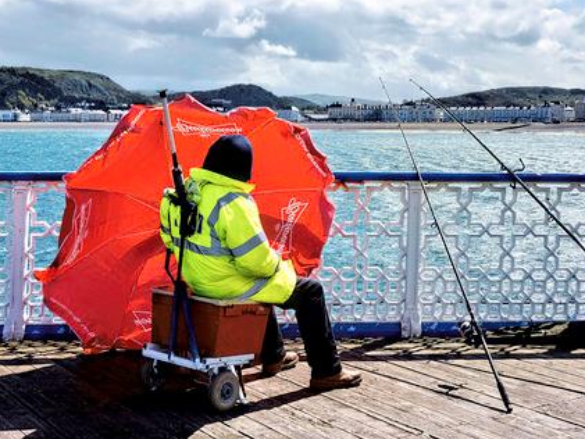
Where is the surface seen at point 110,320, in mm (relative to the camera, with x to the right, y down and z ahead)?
(-774, 429, 4283)

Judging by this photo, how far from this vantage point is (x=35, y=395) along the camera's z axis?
4.13 meters

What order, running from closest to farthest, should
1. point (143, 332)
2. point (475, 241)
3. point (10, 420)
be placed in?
1. point (10, 420)
2. point (143, 332)
3. point (475, 241)

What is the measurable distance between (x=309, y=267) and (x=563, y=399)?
1.32 m

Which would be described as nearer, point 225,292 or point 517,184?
point 225,292

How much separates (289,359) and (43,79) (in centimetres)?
2222

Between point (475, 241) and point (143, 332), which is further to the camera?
point (475, 241)

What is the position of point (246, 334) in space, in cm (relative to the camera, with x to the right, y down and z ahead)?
(-18, 46, 399)

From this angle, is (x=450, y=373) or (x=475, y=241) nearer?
(x=450, y=373)

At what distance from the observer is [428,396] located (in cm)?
414

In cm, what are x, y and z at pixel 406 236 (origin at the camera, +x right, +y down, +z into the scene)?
(59, 9, 515)

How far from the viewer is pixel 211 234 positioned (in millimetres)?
3808

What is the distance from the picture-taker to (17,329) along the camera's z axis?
5.03 m

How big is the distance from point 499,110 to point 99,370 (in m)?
36.6

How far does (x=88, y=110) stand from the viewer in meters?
33.4

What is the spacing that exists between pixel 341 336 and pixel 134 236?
1342mm

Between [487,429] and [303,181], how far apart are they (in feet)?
5.05

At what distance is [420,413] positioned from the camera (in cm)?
392

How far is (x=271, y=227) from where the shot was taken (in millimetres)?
4639

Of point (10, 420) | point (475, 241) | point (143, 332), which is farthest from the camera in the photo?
point (475, 241)

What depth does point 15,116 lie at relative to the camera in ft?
129

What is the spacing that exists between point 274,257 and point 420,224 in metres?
1.44

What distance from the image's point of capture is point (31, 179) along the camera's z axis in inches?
196
